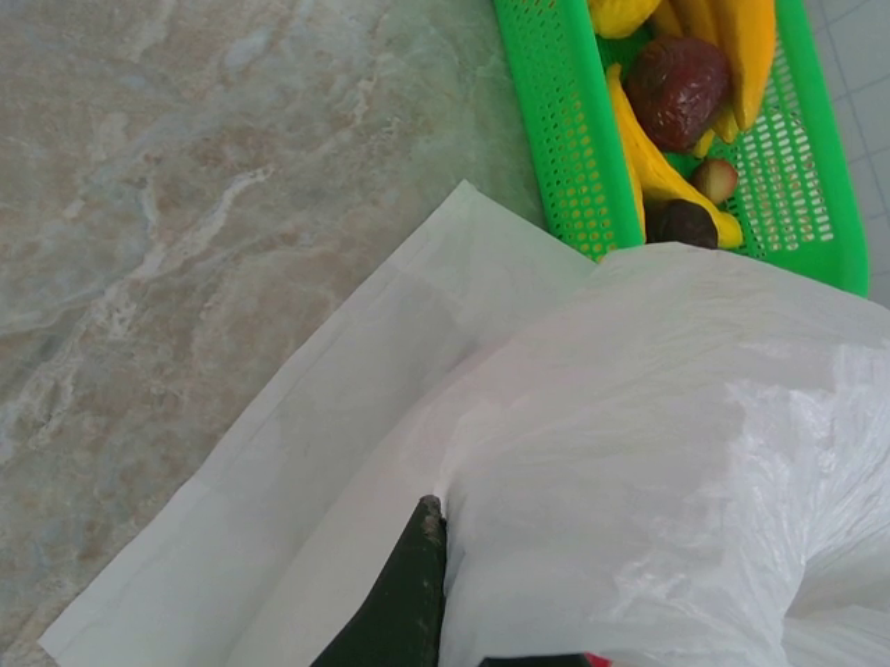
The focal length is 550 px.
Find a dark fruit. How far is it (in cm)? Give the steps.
Position in the image: (677, 86)
Endpoints: (634, 64), (716, 115)
Apparent size = √((716 - 634)² + (115 - 64)²) = 97 px
True size ≈ 7.2 cm
Depth = focal length · true size / apparent size = 550 · 7.2 / 97 = 40.8 cm
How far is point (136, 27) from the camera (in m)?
0.28
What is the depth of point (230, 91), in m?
0.29
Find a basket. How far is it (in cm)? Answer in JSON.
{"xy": [793, 204], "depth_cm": 43.6}
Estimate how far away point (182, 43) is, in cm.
28.5
